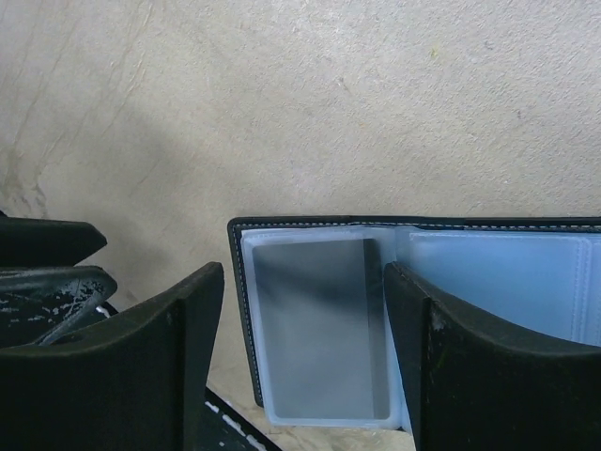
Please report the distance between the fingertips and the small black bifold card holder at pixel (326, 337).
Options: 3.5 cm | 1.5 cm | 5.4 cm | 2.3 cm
3.5 cm
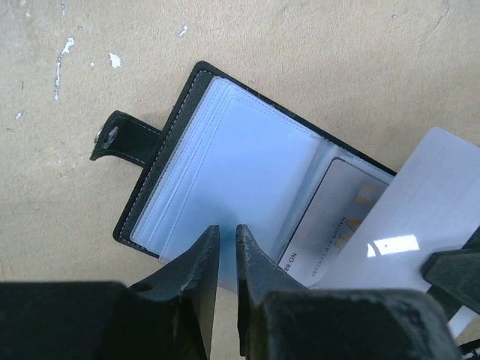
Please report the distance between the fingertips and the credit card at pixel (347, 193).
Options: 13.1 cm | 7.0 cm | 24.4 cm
7.0 cm
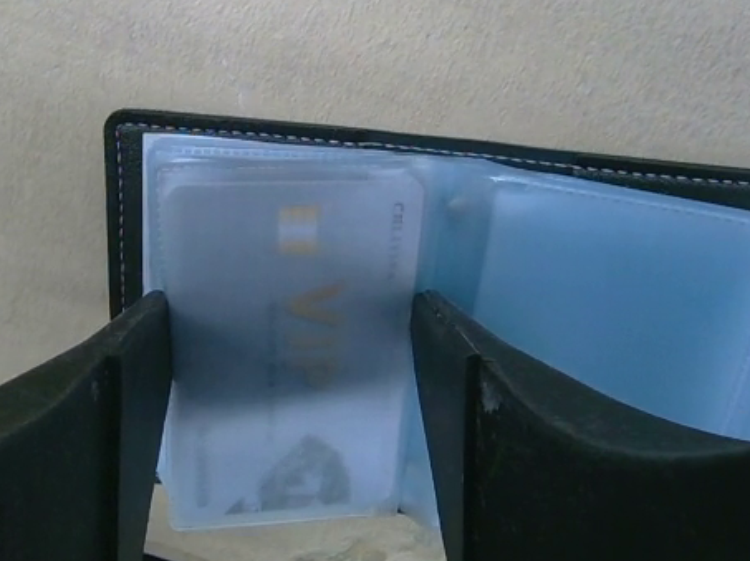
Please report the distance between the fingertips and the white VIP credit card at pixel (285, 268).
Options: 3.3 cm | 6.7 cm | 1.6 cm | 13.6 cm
1.6 cm
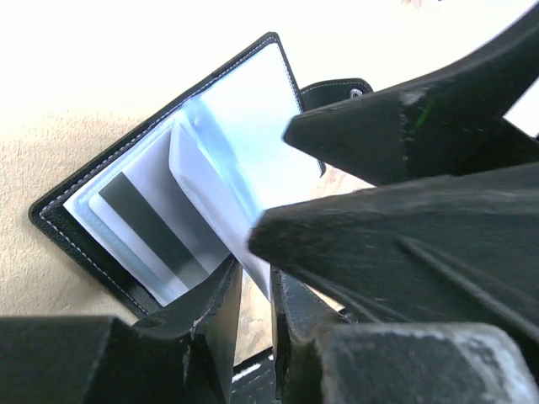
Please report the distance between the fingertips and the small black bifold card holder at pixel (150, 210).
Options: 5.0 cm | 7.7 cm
5.0 cm
